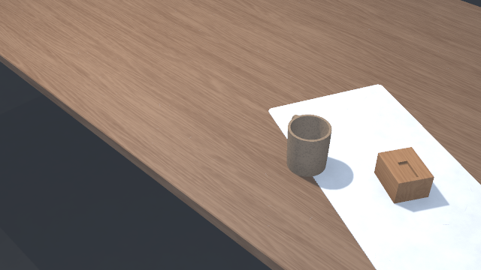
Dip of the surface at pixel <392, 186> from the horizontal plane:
90 deg
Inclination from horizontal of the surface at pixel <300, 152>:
89 deg
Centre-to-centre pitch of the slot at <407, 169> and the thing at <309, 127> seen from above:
0.19 m
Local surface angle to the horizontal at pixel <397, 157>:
0 deg
